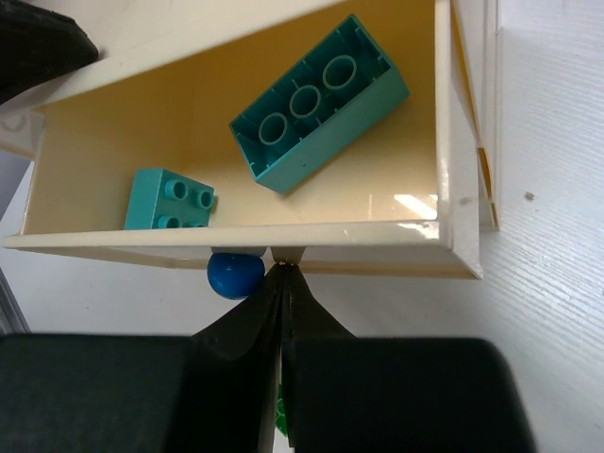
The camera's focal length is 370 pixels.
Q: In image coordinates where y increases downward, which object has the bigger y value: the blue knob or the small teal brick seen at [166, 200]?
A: the blue knob
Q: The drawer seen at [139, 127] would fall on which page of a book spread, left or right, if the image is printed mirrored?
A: right
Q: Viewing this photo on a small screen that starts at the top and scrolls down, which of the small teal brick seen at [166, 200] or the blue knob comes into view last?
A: the blue knob
